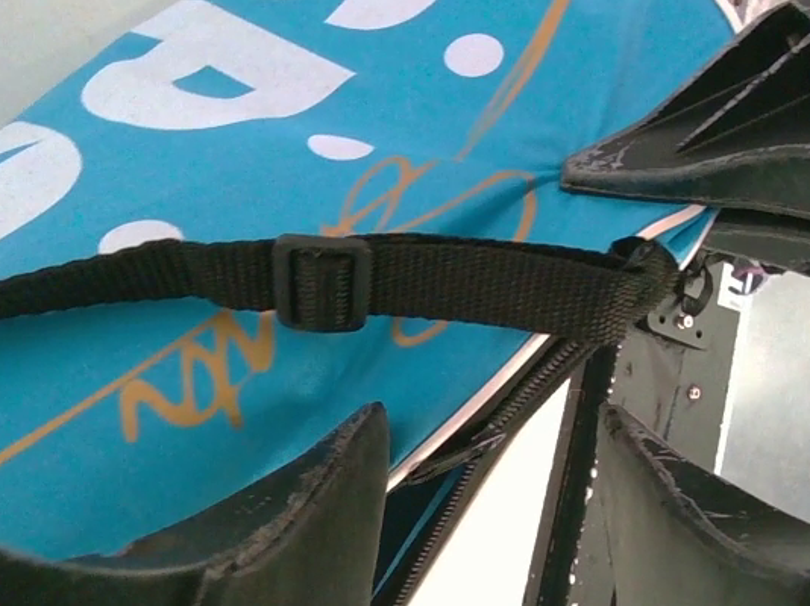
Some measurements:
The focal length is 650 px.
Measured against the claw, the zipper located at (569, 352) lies right.
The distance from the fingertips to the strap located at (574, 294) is 1.3 inches.
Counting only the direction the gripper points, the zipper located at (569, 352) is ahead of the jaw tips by 0.8 inches.
